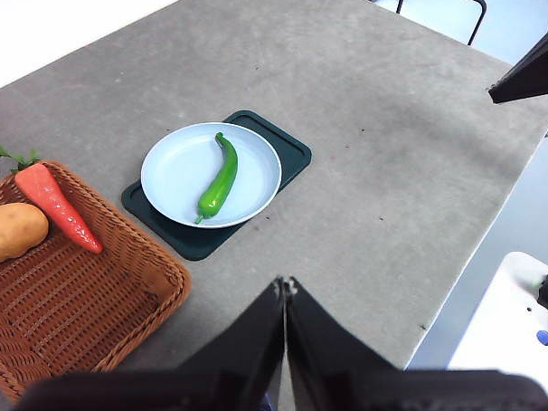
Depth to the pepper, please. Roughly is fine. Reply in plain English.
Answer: The camera is 0.60 metres from the pepper.
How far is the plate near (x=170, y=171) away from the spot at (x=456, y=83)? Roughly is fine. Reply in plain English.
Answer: Best guess: 0.57 metres.
